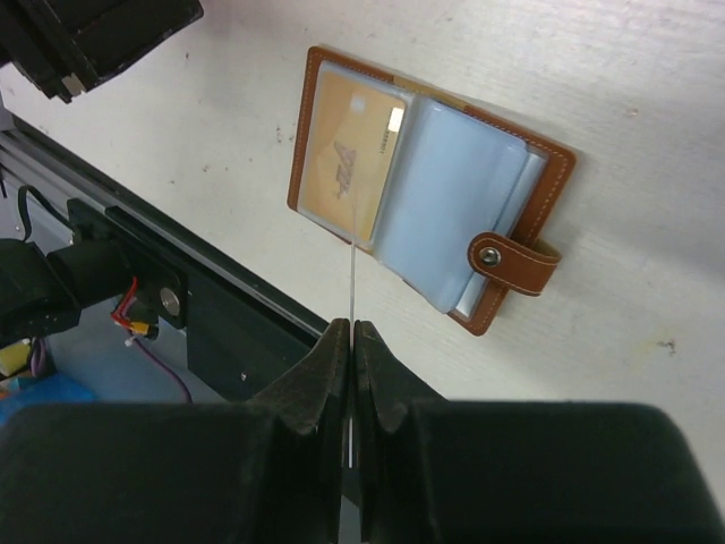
Toward the brown card holder seen at (519, 263) in the image: is the gold card moved up or down?
down
Locate the brown card holder seen at (519, 263) first; is the gold card on its left or right side in the image?
left
